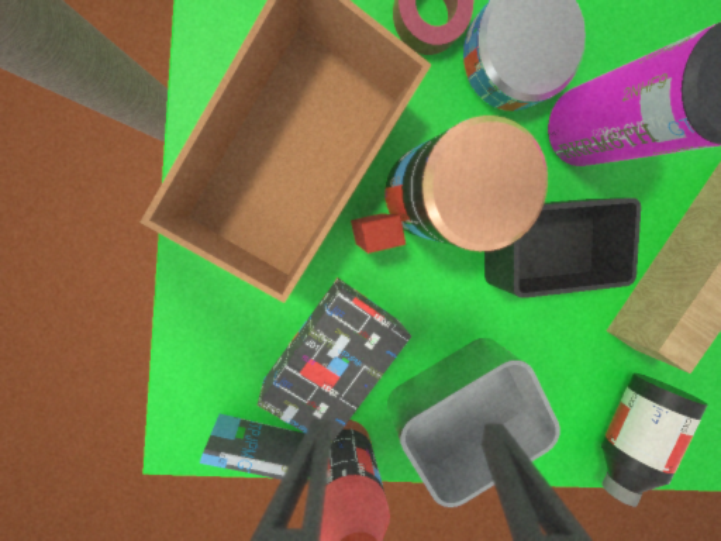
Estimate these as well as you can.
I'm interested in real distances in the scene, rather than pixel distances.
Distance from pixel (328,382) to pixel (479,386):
15 cm
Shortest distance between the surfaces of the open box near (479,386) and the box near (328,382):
4 cm
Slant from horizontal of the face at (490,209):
0°
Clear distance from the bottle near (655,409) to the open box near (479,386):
9 cm
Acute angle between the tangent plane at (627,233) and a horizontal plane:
89°
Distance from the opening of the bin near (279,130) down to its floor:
7 cm
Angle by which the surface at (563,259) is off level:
0°
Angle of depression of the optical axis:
77°
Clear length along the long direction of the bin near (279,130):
16 cm
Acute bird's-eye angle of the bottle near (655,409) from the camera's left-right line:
71°
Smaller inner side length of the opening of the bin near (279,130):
9 cm
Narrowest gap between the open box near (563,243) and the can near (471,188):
2 cm
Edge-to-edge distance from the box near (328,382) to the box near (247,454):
2 cm
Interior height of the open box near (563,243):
4 cm
